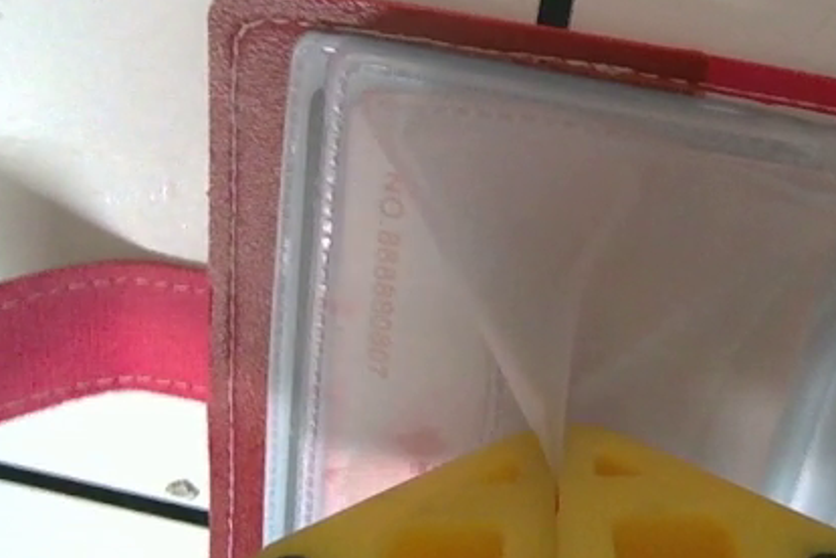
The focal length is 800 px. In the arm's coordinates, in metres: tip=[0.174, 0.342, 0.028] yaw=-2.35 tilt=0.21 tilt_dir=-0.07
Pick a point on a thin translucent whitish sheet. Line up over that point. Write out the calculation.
Thin translucent whitish sheet: at (600, 273)
Going straight down, the gripper lands at: (564, 429)
Gap right in the image: about 0.004 m
Gap up in the image: about 0.021 m
Image right, in the arm's axes = (cos(yaw), sin(yaw)) = (cos(-2.35), sin(-2.35)) = (-0.703, -0.711)
Image up, in the arm's axes = (-sin(yaw), cos(yaw)) = (0.711, -0.703)
Move = gap right * image right + gap up * image up = 0.004 * (-0.703, -0.711) + 0.021 * (0.711, -0.703) = (0.012, -0.018) m
New position = tip + move = (0.174, 0.342) + (0.012, -0.018) = (0.186, 0.324) m
Length of the move = sqrt(0.012^2 + (-0.018)^2) = 0.022 m
Lined up already (within 0.02 m)? 0.022 >= 0.02, so no
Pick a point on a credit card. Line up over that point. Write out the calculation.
Credit card: at (378, 294)
Going straight down, the gripper lands at: (564, 429)
Gap right in the image: about -0.023 m
Gap up in the image: about 0.018 m
Image right, in the arm's axes = (cos(yaw), sin(yaw)) = (cos(-2.35), sin(-2.35)) = (-0.703, -0.711)
Image up, in the arm's axes = (-sin(yaw), cos(yaw)) = (0.711, -0.703)
Move = gap right * image right + gap up * image up = -0.023 * (-0.703, -0.711) + 0.018 * (0.711, -0.703) = (0.029, 0.004) m
New position = tip + move = (0.174, 0.342) + (0.029, 0.004) = (0.203, 0.346) m
Length of the move = sqrt(0.029^2 + 0.004^2) = 0.029 m
Lined up already (within 0.02 m)? 0.029 >= 0.02, so no
